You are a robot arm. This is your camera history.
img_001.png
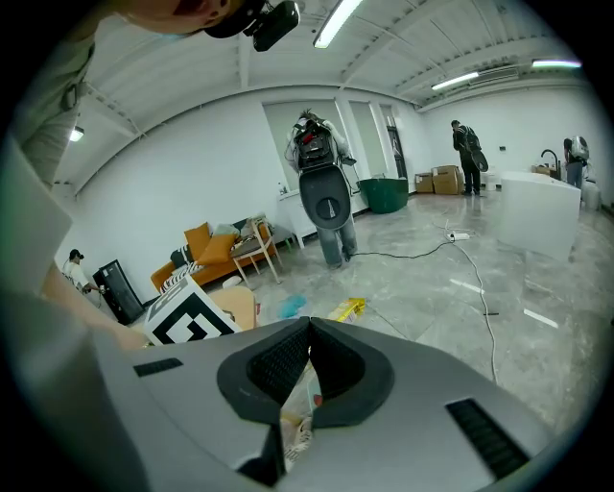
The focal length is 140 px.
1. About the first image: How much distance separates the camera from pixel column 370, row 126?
2.62 m
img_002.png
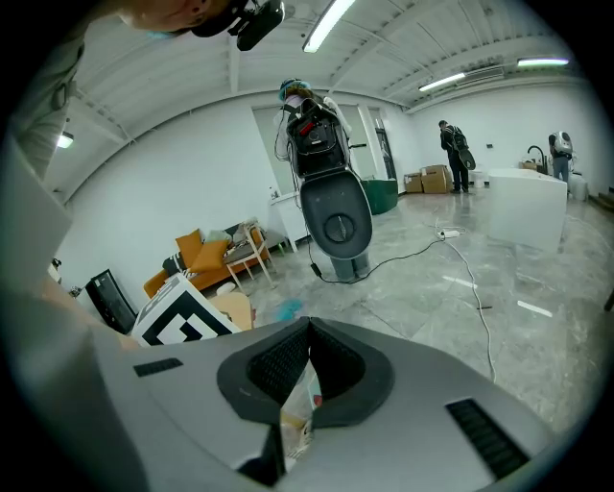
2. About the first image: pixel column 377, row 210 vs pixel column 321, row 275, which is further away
Pixel column 377, row 210
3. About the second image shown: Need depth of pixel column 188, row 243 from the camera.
1.70 m
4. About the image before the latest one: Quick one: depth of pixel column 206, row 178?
1.77 m
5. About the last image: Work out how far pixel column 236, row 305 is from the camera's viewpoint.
0.47 m
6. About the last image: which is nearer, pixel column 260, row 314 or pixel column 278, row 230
Pixel column 260, row 314
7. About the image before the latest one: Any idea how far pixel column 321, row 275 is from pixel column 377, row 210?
1.92 m
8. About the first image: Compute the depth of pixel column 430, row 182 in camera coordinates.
2.76 m
